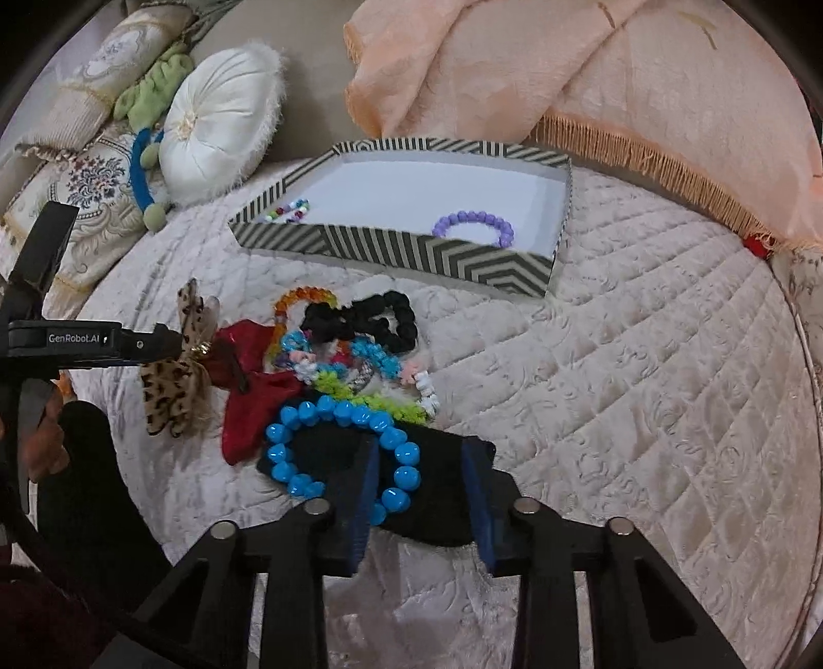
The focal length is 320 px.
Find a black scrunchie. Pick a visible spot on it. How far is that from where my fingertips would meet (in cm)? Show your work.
Where the fingertips would meet: pixel (416, 452), depth ≈ 12.9 cm
Black scrunchie: pixel (329, 323), depth ≈ 18.0 cm
Ahead = object depth − fingertip depth = 18.0 − 12.9 = 5.1 cm
Right of the fingertips ≈ -5.0 cm
Down from the fingertips ≈ -6.0 cm
Total distance = √(ahead² + right² + down²) = √(5.1² + (-5.0)² + (-6.0)²) = 9.3 cm
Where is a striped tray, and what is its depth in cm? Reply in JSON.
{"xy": [518, 273], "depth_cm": 19.4}
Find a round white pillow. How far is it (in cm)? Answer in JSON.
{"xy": [218, 159], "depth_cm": 40.6}
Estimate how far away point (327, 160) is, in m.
0.380
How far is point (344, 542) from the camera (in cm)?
6.7
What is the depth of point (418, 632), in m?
0.103
